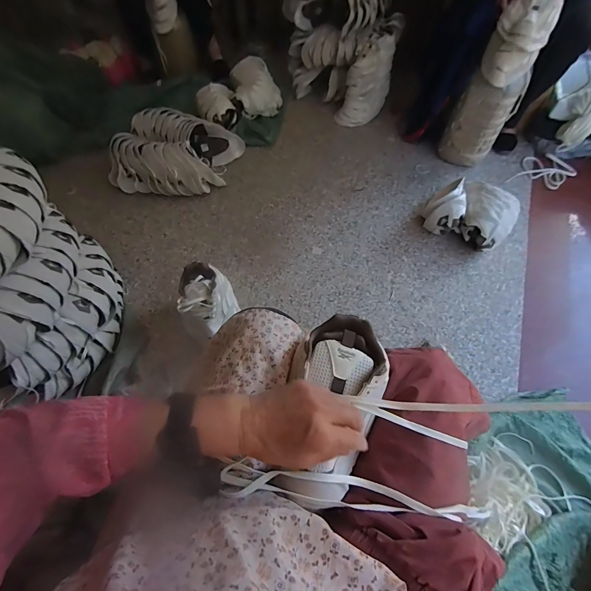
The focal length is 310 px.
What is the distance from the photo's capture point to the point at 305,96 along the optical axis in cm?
159.9

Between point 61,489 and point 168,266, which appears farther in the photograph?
point 168,266

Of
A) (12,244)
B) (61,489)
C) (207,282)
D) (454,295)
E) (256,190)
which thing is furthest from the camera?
(256,190)

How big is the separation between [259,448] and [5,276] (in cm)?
62.0

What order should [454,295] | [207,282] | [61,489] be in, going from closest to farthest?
[61,489] < [207,282] < [454,295]

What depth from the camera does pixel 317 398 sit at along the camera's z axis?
1.016 feet

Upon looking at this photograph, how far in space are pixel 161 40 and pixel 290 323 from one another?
1638 mm

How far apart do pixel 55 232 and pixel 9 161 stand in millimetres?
150

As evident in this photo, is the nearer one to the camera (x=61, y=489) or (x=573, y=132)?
(x=61, y=489)

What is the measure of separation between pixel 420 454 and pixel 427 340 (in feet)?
1.953

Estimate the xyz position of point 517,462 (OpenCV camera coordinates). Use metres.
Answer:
(0.503, 0.383, 0.746)

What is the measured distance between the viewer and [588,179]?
4.288ft

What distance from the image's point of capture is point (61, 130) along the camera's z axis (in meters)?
1.238

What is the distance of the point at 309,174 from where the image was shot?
128.2cm

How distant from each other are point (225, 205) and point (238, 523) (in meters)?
1.093

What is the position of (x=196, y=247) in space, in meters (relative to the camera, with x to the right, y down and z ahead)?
(-0.348, -0.166, 1.081)

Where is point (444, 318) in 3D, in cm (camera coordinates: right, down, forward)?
(43.2, 7.0, 95.4)

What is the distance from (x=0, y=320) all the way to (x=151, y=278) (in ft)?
1.502

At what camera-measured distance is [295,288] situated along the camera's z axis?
3.260ft

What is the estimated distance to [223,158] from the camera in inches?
51.71

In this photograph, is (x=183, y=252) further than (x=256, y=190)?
No

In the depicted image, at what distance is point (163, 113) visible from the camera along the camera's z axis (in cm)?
125.9

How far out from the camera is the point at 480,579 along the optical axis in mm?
338
